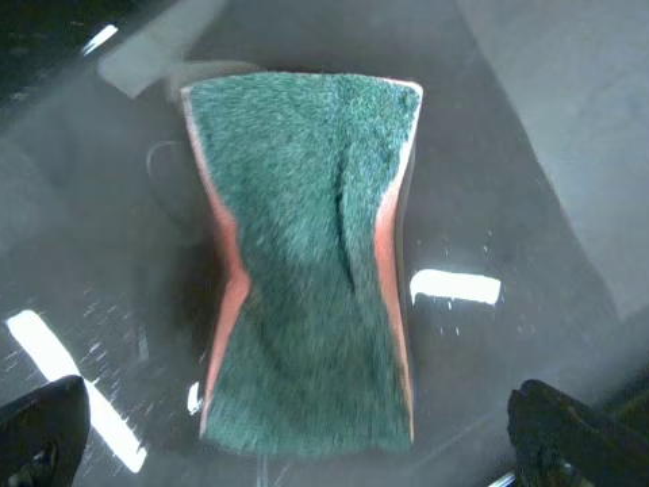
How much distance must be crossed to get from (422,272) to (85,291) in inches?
3.72

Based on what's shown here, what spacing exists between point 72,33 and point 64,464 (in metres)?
0.098

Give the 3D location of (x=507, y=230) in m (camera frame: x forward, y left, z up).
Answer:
(0.127, -0.052, 0.004)

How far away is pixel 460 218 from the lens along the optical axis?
125mm

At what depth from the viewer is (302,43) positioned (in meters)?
0.113

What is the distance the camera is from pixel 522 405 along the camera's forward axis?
0.306ft

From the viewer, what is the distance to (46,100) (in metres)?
0.109

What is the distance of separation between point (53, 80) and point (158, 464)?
11.2cm

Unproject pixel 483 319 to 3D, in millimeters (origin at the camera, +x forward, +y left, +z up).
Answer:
(130, -46, -22)

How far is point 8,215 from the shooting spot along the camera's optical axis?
113 millimetres

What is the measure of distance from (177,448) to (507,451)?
0.331 ft

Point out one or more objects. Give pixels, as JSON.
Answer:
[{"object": "green sponge", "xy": [307, 257]}]

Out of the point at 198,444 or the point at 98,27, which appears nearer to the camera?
the point at 98,27

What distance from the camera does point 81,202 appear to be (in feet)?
0.375

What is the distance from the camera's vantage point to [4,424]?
0.068 meters

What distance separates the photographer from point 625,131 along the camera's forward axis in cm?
12.5
